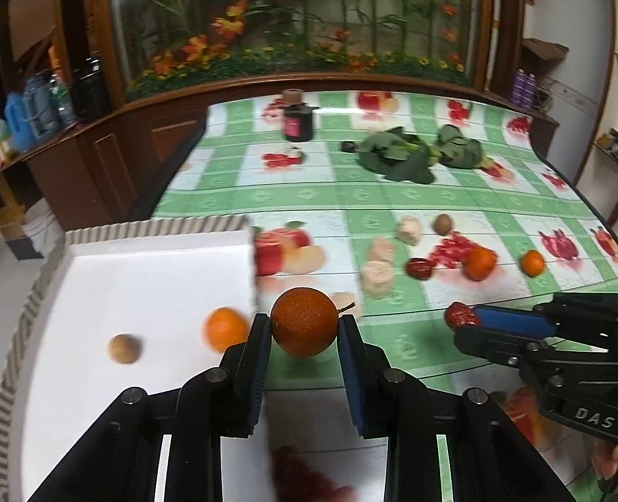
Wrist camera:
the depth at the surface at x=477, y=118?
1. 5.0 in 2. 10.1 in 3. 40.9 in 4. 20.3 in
4
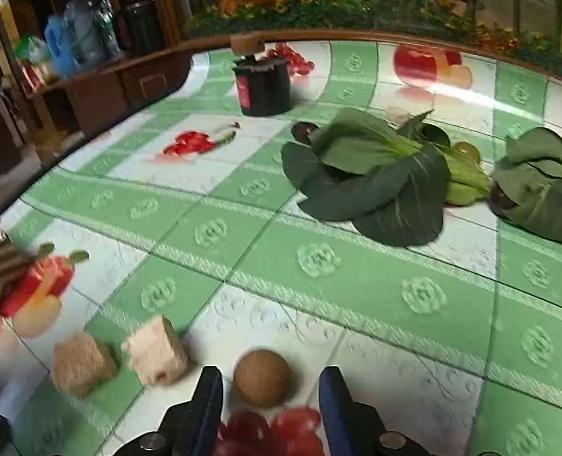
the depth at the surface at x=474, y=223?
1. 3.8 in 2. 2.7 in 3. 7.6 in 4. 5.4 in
3
